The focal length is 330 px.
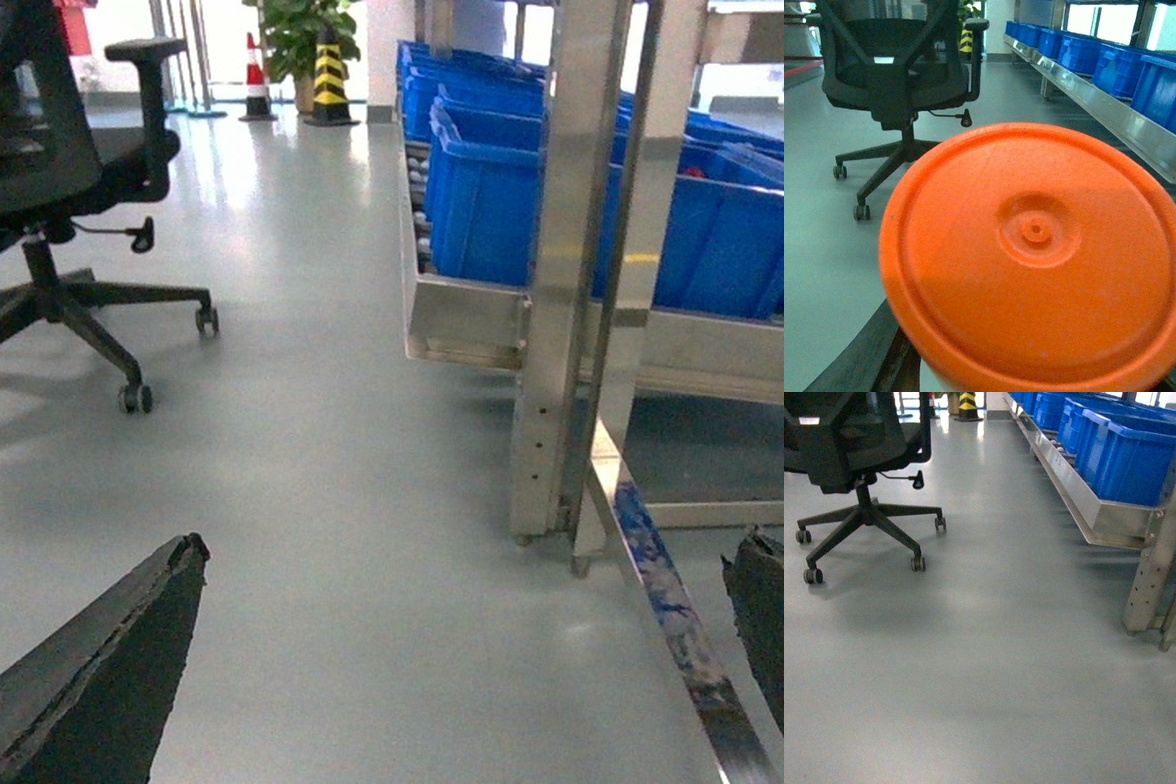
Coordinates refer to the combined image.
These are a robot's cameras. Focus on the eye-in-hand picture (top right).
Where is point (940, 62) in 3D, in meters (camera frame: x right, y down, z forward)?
(-0.128, -0.429, 1.060)

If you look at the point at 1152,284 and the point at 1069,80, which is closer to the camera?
the point at 1152,284

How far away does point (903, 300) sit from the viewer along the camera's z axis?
0.06 m

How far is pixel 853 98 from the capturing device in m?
1.04

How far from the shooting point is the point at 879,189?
135.3 cm

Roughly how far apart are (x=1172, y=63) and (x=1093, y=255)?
1.03 m

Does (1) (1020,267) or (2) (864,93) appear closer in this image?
(1) (1020,267)

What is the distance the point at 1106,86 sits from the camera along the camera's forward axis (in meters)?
1.37

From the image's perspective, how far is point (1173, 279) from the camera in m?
0.06

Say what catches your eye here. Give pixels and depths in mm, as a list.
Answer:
- orange-lidded tub (1040,260): 64 mm

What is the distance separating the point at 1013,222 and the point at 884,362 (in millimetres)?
37

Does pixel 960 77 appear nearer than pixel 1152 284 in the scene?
No

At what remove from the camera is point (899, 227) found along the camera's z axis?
0.208ft

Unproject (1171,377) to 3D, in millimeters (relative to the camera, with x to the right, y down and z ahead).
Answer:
(38, 36, 65)

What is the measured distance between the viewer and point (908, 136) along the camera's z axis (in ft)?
4.36

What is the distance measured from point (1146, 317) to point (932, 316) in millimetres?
41

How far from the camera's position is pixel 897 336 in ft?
0.22
